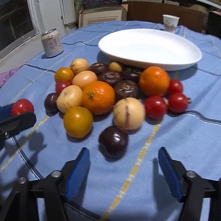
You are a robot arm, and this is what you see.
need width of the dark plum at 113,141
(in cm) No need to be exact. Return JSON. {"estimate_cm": 3}
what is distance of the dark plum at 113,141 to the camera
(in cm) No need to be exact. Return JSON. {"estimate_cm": 12}
